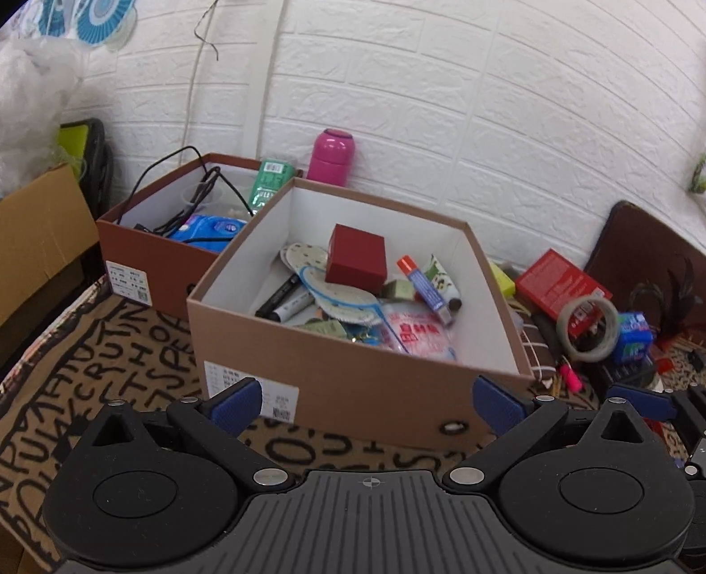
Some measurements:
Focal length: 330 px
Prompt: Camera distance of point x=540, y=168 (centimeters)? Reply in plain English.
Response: In this image, the depth of point x=540, y=168 is roughly 46.8 centimeters.

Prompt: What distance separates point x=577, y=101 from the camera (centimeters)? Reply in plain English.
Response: In camera coordinates, point x=577, y=101 has a depth of 39.0 centimeters.

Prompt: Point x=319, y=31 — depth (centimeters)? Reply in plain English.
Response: Point x=319, y=31 appears at a camera distance of 40.6 centimeters.

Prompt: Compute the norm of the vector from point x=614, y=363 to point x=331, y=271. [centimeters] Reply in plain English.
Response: The estimated distance from point x=331, y=271 to point x=614, y=363 is 41.3 centimeters.

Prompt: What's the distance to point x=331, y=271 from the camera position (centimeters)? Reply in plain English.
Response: By my estimate, point x=331, y=271 is 38.5 centimeters from the camera.

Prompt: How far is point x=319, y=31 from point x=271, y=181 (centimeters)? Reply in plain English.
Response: The Euclidean distance from point x=319, y=31 to point x=271, y=181 measures 25.8 centimeters.

